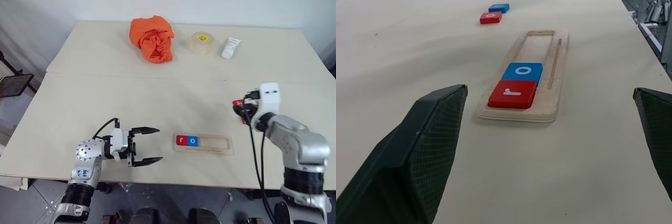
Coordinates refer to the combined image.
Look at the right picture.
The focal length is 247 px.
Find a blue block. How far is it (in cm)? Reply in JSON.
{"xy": [499, 7], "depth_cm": 45.9}
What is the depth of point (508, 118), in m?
0.188
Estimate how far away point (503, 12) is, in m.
0.453
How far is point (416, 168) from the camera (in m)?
0.061
